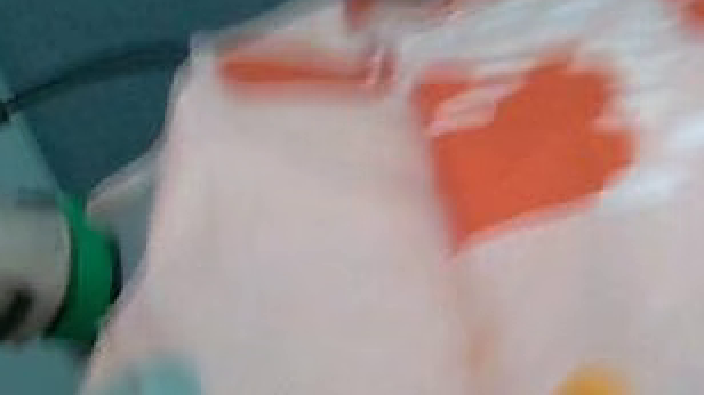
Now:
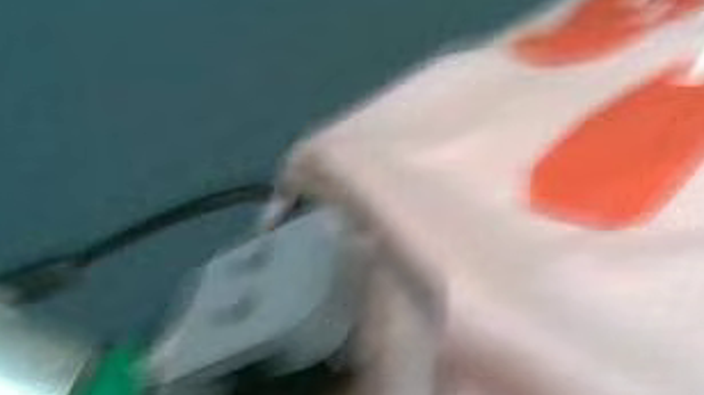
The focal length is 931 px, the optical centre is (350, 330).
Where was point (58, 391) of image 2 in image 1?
moved
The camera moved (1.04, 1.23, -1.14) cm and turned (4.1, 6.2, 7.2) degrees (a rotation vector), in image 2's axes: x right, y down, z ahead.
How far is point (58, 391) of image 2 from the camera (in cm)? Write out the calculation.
Match in image 1: it moved, so can't triangulate
Depth: about 24.3 cm
